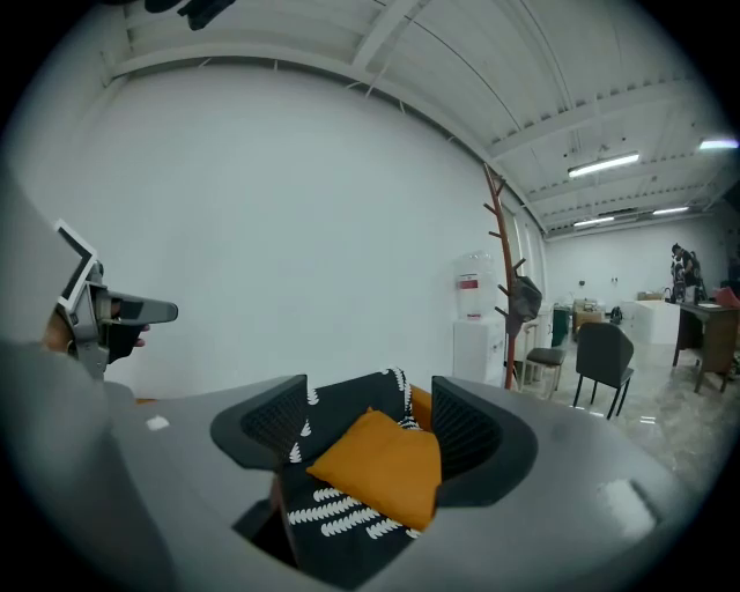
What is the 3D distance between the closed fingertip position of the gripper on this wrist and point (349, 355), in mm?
760

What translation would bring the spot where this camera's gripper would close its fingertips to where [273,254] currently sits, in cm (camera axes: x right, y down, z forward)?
(-39.5, -22.0, 57.1)

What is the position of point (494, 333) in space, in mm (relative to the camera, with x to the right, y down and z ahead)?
(838, 261, 1001)

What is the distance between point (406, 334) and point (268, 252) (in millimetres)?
830

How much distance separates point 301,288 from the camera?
28.72 inches

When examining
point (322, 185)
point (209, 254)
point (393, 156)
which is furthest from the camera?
point (393, 156)

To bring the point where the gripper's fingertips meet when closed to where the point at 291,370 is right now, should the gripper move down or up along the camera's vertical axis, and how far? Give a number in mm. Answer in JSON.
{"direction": "down", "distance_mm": 278}

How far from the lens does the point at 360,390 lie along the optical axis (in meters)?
0.772

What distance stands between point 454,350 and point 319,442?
106.6 centimetres

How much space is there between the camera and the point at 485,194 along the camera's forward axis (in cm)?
170.2

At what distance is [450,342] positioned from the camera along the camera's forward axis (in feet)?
3.916

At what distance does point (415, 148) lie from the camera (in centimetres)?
115.9

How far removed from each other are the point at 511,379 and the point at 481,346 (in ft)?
1.180

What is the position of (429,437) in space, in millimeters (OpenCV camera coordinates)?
(238, 557, 546)

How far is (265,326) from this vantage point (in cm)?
65.1

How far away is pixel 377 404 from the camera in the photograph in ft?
2.523

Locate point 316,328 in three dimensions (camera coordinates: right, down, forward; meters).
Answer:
(-0.232, 0.154, 0.752)

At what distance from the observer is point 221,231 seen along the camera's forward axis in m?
0.574

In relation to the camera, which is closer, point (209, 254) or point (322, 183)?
point (209, 254)

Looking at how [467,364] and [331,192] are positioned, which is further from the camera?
[467,364]

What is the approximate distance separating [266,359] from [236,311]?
0.230m

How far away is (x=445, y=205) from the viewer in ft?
4.150

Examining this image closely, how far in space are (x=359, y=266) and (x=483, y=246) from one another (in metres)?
1.425

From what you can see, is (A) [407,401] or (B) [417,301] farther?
(B) [417,301]

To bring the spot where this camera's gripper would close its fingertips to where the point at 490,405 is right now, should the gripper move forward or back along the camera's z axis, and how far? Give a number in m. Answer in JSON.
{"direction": "back", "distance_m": 0.056}

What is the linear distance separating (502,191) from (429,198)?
87.52 inches

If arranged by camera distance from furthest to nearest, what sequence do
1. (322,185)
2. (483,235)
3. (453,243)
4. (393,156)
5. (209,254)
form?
1. (483,235)
2. (453,243)
3. (393,156)
4. (322,185)
5. (209,254)
